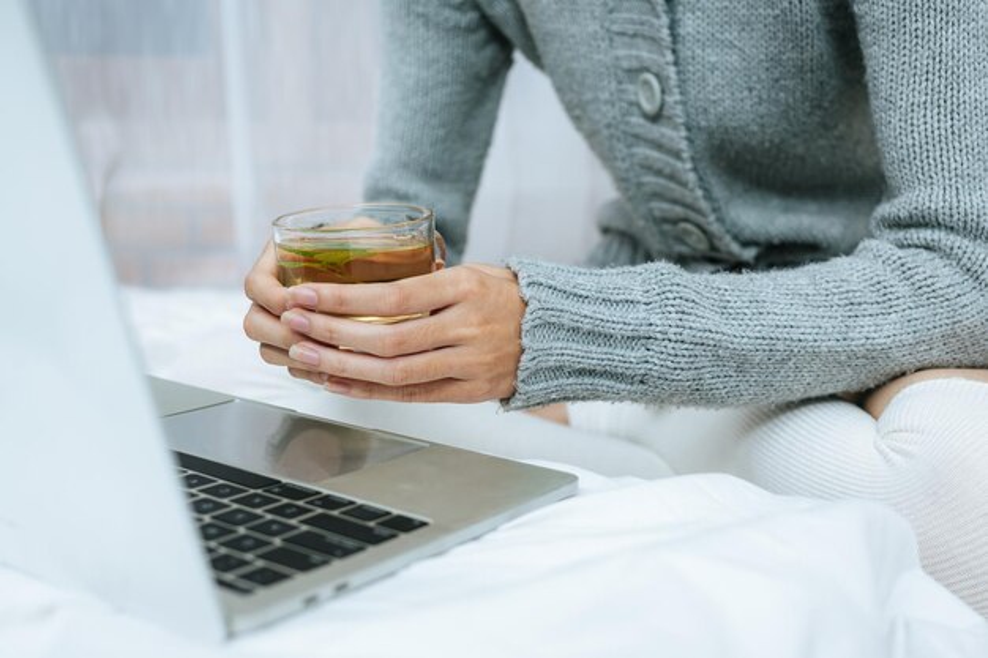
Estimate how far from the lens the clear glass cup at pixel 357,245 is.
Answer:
around 858 millimetres
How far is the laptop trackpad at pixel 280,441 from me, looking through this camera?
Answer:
around 824 millimetres
